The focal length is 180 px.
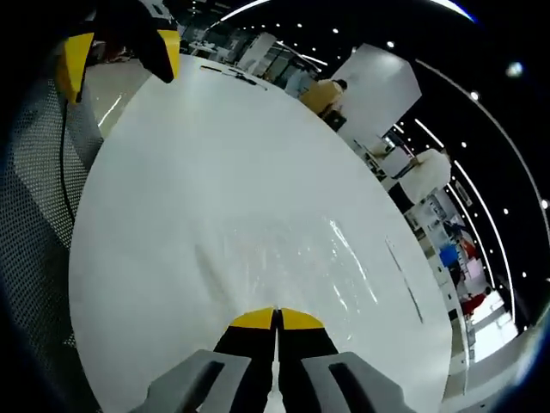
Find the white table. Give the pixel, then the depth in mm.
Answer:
[172, 155], 198 mm

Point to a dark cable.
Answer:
(62, 172)

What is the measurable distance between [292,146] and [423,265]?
31.39 inches

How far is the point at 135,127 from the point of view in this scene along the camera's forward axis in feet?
0.603

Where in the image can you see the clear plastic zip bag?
[288,258]

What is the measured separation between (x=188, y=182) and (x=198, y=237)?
2.80 inches

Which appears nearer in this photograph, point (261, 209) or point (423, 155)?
point (261, 209)

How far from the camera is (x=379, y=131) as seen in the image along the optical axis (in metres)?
2.300

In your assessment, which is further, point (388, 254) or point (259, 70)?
point (259, 70)

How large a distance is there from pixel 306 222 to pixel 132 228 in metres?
0.226

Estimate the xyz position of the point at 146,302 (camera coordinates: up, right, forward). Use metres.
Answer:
(-0.062, -0.094, 0.099)

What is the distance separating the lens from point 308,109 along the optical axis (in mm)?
1246

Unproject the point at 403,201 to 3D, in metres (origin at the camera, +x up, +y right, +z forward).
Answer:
(0.173, 1.323, 1.528)

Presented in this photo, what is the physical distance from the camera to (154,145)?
189 millimetres

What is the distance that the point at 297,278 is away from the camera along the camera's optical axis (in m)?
0.196

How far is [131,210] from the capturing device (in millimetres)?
129

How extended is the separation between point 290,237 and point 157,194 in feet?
0.541

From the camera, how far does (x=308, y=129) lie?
0.715 m

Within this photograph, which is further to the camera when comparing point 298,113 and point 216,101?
point 298,113

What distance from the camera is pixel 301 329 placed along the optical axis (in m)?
0.080
